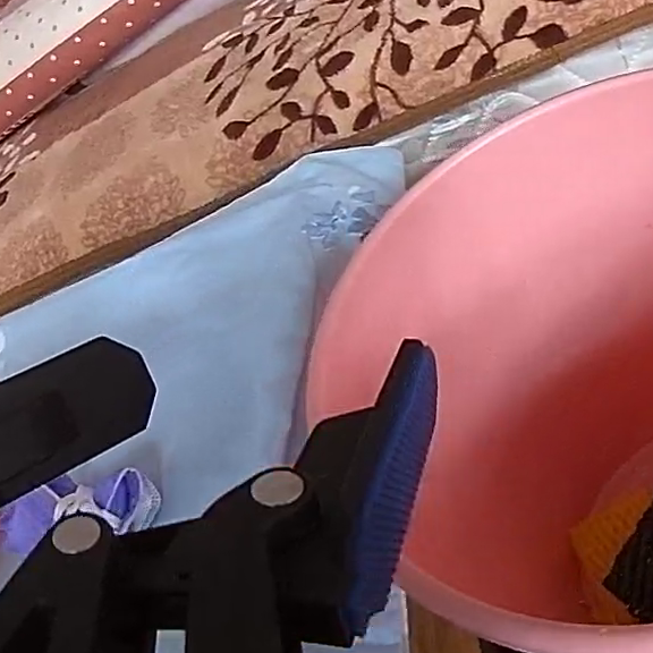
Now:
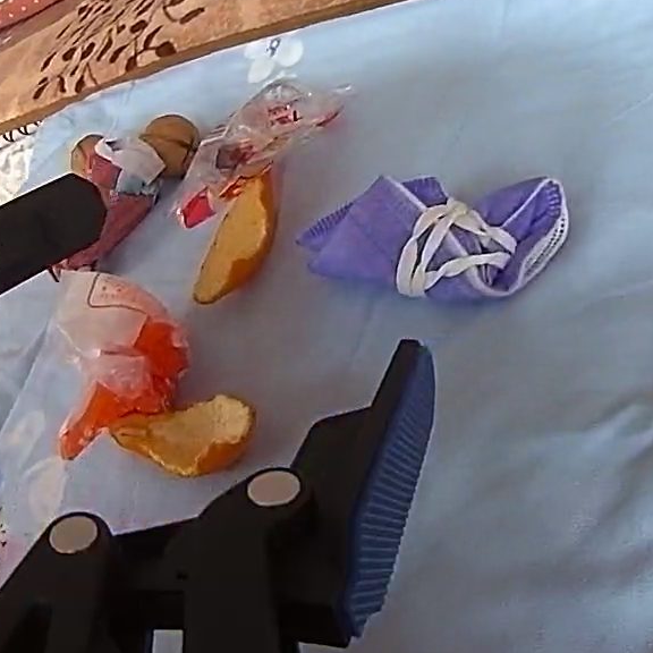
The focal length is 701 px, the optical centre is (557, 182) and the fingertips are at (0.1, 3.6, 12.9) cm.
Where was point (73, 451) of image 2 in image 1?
out of view
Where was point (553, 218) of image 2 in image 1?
[136, 499]
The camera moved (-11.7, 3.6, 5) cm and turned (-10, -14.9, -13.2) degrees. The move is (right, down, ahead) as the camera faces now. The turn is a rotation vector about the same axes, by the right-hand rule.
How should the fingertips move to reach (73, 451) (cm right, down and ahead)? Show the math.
Match in image 1: out of view, so can't triangulate
Depth: about 18.9 cm
Right of the camera: about -17.0 cm
Down from the camera: about 9.5 cm
Offset = (right, down, depth) - fingertips = (-17.0, 9.5, 18.9) - (0.1, 3.6, 12.9) = (-17.1, 5.9, 6.0) cm
Between the fingers? no
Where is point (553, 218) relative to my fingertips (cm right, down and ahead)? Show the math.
Match in image 1: (136, 499)
Lens distortion: too large to triangulate
Depth: about 21.6 cm
Right of the camera = (x - centre x) * depth / focal length = (553 - 557) * 21.6 / 701 = -0.1 cm
Down from the camera = (y - centre y) * depth / focal length = (218 - 182) * 21.6 / 701 = 1.1 cm
Offset = (right, down, depth) - fingertips = (-0.1, 1.1, 21.6) - (0.1, 3.6, 12.9) = (-0.2, -2.5, 8.7) cm
Between the fingers? no
